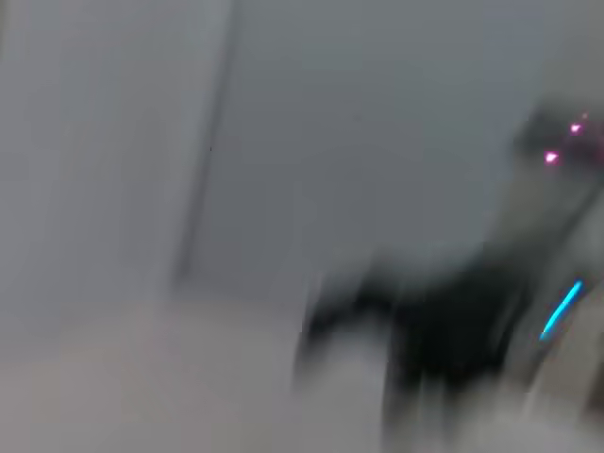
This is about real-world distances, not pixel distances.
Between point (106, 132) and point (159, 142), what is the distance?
0.333ft

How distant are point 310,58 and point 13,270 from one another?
0.412m

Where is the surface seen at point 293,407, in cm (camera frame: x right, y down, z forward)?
(-0.2, 17.1, 55.3)

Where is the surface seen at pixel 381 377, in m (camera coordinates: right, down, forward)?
(0.099, 0.171, 0.667)

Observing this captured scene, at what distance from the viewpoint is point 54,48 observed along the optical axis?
0.440 m

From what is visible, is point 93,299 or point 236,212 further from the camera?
point 236,212

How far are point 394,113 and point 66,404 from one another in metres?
0.463

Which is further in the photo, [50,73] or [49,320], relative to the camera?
[49,320]

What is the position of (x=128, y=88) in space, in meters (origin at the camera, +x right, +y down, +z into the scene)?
(-0.157, -0.133, 0.546)

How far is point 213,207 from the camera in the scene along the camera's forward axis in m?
0.756

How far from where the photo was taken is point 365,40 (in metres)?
0.677

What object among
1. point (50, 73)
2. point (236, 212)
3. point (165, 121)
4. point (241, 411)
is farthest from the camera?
point (236, 212)

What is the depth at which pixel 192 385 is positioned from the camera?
54.8 cm

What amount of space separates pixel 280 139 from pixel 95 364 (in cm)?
34.3

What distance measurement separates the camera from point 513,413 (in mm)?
618

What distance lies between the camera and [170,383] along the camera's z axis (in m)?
0.543

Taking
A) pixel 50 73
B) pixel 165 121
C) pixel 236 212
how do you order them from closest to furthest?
pixel 50 73 < pixel 165 121 < pixel 236 212

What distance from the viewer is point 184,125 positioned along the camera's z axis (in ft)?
2.213

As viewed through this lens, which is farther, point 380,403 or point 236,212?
point 236,212

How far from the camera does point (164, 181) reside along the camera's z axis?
66.6cm

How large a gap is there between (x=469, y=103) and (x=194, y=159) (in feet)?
1.104

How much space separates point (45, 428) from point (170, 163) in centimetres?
32.5

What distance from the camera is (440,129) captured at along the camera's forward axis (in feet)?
2.214
